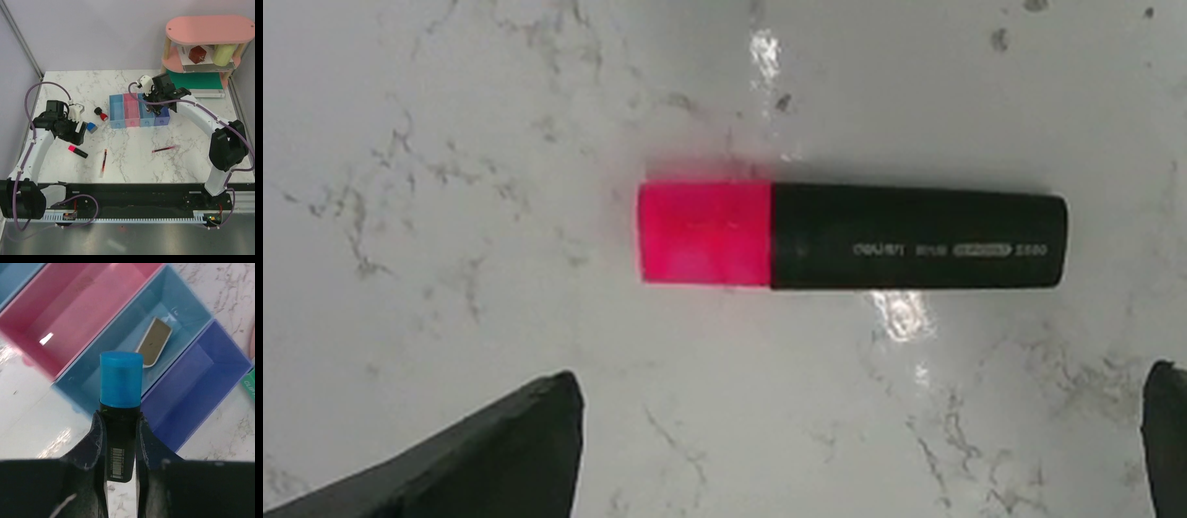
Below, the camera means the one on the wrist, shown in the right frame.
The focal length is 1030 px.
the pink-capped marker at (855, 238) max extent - 104 mm
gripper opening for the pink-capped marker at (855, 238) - 25 mm
